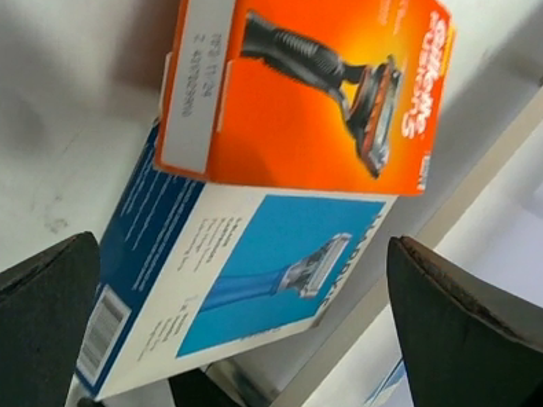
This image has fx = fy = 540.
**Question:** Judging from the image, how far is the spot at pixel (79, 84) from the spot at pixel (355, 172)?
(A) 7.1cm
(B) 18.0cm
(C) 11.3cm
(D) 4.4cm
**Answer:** (C)

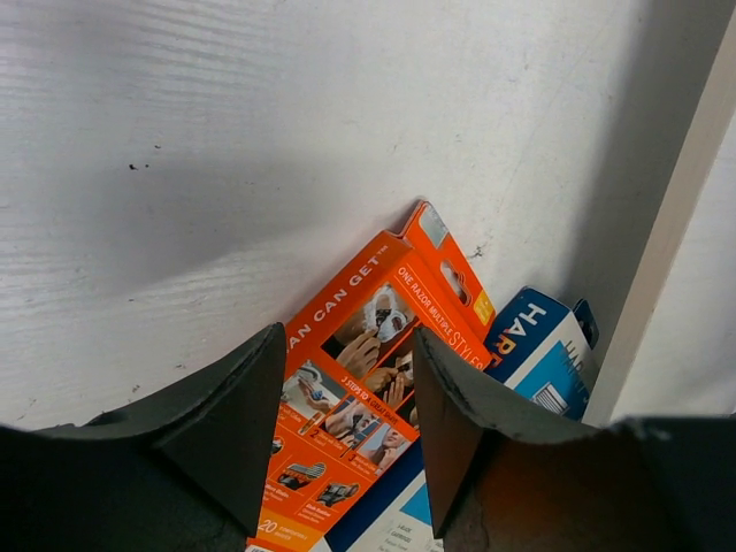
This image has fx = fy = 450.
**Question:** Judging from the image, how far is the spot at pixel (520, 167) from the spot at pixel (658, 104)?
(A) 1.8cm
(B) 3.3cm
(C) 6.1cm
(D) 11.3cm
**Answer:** (D)

